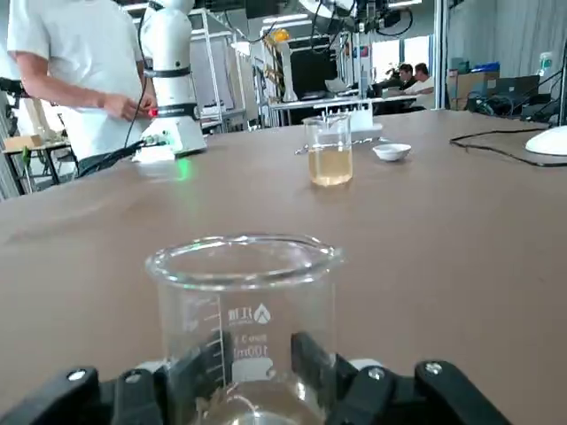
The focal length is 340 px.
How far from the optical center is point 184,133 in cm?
102.5

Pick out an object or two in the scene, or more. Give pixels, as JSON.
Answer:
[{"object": "beaker", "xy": [244, 311]}]

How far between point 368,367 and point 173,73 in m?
1.030

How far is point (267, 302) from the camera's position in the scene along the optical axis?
10.1cm

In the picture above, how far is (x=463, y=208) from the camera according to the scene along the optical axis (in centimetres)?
37.7

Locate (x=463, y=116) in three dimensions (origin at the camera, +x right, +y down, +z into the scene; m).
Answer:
(0.636, -0.347, 1.211)

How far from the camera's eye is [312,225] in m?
0.379

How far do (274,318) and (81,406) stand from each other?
0.185 feet

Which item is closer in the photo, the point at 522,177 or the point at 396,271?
the point at 396,271

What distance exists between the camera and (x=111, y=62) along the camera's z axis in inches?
51.32

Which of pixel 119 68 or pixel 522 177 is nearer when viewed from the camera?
pixel 522 177

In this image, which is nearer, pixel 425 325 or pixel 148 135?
pixel 425 325

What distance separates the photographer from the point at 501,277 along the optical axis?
0.793ft

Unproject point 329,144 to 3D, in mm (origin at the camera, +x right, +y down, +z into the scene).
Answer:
(67, -104, 517)

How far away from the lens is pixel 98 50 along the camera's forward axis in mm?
1268

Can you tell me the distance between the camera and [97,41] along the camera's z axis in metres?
1.267

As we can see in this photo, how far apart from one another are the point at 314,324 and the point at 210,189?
0.510 m

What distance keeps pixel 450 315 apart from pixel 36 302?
315 mm
